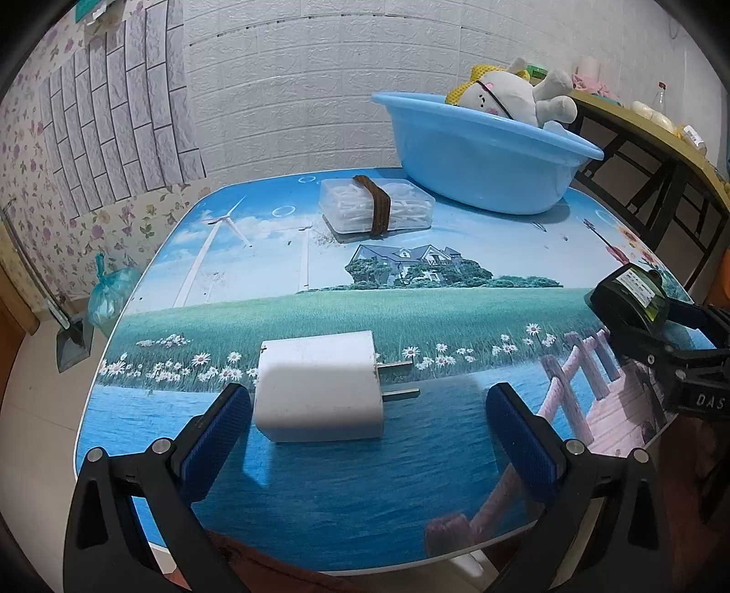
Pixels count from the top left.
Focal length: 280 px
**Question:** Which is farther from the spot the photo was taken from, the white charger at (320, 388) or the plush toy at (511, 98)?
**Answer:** The plush toy

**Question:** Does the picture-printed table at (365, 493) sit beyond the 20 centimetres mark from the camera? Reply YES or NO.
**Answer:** NO

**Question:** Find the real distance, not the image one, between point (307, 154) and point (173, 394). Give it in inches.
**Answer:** Around 28 inches

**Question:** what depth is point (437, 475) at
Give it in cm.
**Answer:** Around 9 centimetres

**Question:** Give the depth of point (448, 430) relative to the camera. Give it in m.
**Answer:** Around 0.10 metres

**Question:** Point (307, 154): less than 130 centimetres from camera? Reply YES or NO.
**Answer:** YES

